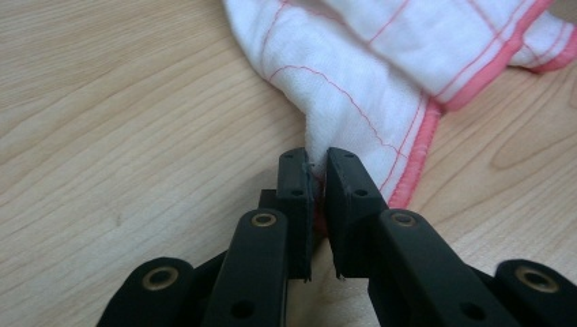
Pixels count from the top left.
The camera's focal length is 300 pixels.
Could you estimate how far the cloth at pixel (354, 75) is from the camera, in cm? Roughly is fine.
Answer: Looking through the camera, the cloth at pixel (354, 75) is about 11 cm away.
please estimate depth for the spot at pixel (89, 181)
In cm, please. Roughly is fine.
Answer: From where the picture was taken, the spot at pixel (89, 181) is about 11 cm away.
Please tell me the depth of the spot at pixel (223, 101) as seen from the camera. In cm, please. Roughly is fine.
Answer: The spot at pixel (223, 101) is at a depth of 13 cm.
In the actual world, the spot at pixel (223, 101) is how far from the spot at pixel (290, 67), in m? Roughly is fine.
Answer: The actual distance between the spot at pixel (223, 101) and the spot at pixel (290, 67) is close to 0.04 m.
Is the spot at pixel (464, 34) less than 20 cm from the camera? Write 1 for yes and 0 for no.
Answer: 1
